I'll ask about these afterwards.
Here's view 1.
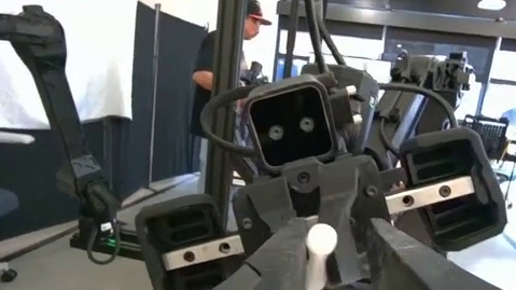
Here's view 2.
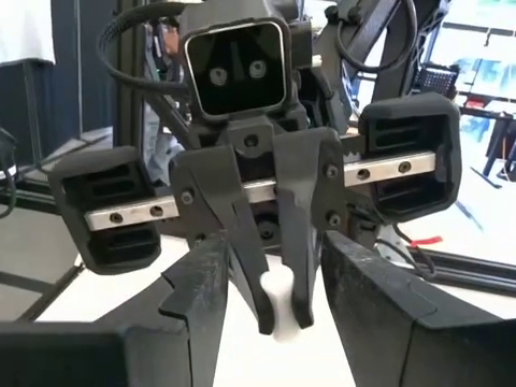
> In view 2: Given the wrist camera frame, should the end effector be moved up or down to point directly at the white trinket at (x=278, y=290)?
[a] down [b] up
a
